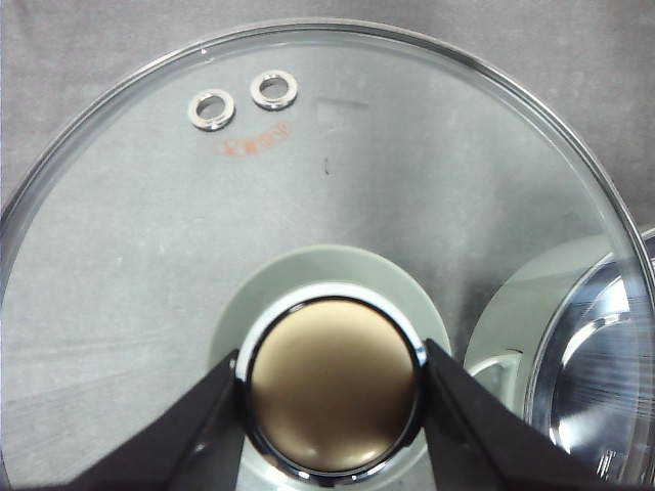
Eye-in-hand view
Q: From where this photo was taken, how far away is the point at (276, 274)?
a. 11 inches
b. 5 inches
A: b. 5 inches
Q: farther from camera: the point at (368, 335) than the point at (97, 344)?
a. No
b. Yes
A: a. No
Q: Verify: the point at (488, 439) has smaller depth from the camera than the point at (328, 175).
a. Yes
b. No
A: a. Yes
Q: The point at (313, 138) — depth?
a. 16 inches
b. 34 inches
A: a. 16 inches
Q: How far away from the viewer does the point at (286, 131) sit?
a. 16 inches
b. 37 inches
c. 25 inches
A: a. 16 inches
